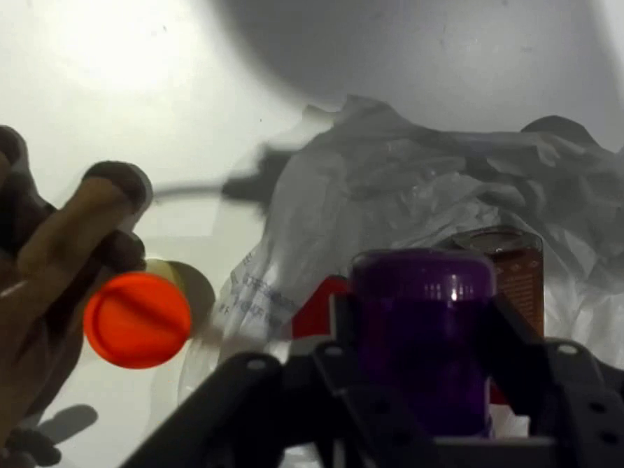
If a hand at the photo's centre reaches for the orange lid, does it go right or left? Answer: Left
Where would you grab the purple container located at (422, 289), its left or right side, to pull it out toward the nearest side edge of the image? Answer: Right
